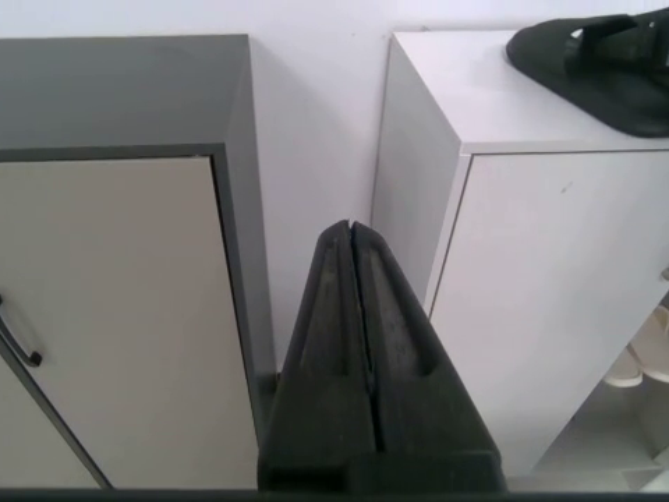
1. How far from the camera would you say the dark grey cabinet at pixel (50, 84) is? Don't guess: give n/a if it isn't shown.
Estimated at 0.406 metres.
2. Locate a white cabinet and estimate the distance from the camera (metres). Don't guess: give n/a if it isn't shown.
(538, 251), 0.432 metres
3. Need depth of the spot at pixel (639, 456) from the camera.
0.817 metres or so.
4. How far does the camera sit from the spot at pixel (271, 282)?
Estimated at 0.825 metres.
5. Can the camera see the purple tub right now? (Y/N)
N
